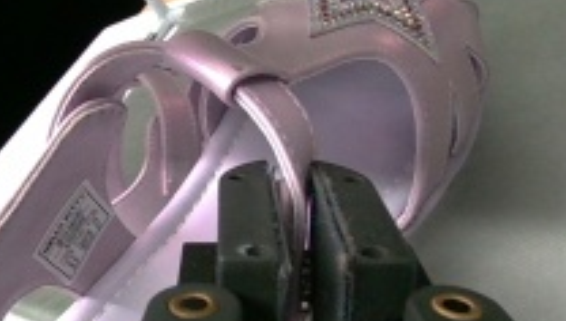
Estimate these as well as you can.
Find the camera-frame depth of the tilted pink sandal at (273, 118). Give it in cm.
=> Maybe 10.0 cm.
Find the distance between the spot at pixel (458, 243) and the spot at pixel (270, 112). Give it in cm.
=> Just about 9.4 cm.
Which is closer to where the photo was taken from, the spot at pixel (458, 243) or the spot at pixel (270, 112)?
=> The spot at pixel (270, 112) is closer.
